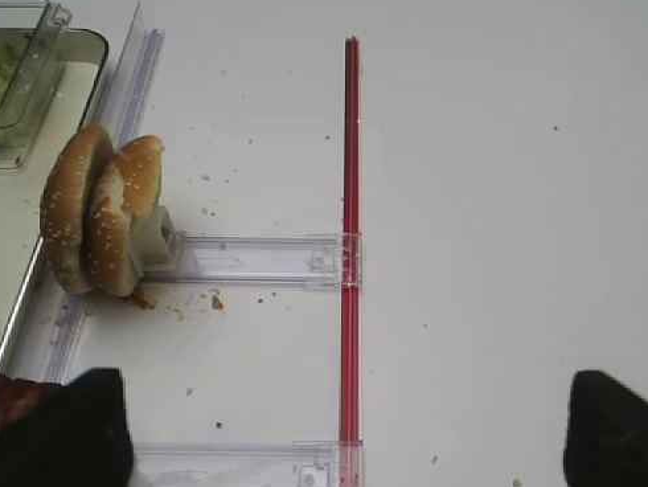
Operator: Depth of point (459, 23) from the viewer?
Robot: I'd estimate 0.560 meters.
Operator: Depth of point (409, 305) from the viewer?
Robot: I'd estimate 0.391 meters.
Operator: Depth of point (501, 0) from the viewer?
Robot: I'd estimate 0.579 meters.
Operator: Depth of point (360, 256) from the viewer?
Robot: I'd estimate 0.412 meters.
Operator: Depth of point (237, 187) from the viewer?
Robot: I'd estimate 0.449 meters.
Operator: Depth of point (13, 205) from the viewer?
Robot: I'd estimate 0.439 meters.
